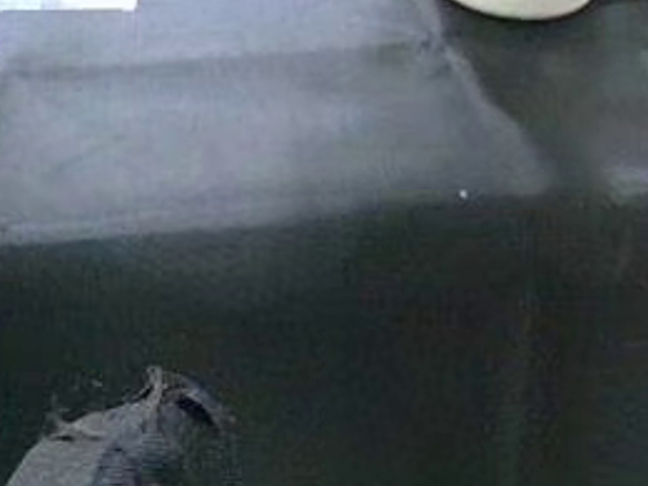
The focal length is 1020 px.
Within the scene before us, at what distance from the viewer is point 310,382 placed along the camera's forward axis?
0.841 feet

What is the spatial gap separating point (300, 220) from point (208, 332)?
34 millimetres

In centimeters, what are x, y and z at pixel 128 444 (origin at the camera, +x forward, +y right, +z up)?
(8.7, -1.6, -1.7)

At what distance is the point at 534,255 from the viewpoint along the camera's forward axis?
0.814 ft

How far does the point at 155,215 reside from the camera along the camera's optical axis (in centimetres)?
24.5

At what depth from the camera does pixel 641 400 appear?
0.905 feet

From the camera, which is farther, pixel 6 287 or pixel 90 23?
pixel 90 23

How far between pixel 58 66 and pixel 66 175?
0.050m

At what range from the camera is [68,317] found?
242 mm

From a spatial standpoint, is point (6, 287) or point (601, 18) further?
point (601, 18)

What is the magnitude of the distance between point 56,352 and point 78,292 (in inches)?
0.64

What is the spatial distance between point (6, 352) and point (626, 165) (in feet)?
0.522

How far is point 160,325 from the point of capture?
0.244 meters

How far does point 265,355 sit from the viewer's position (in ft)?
0.821

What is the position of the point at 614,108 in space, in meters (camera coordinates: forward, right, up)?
(0.282, 0.082, 0.038)

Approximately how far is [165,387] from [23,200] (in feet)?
0.515

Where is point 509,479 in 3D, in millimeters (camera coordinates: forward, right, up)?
(287, 54, -69)

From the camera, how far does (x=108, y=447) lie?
0.086 meters

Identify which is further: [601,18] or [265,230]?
[601,18]

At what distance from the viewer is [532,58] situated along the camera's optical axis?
0.988ft

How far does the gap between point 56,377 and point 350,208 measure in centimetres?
7.9
